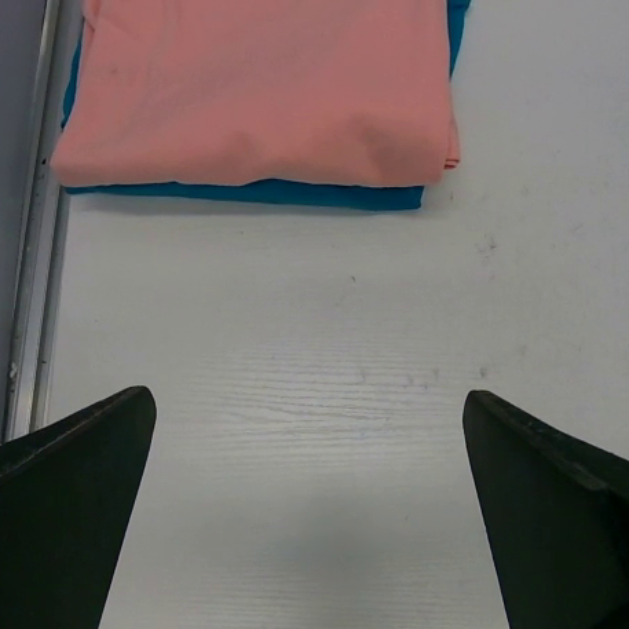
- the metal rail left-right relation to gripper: left
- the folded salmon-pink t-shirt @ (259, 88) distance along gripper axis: 22.5 centimeters
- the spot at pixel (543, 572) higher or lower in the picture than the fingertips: lower
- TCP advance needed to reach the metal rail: 21.6 centimeters
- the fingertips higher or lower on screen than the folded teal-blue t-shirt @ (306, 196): lower
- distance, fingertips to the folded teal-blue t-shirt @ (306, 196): 23.0 centimeters
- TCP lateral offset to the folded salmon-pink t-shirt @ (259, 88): left 3.5 centimeters
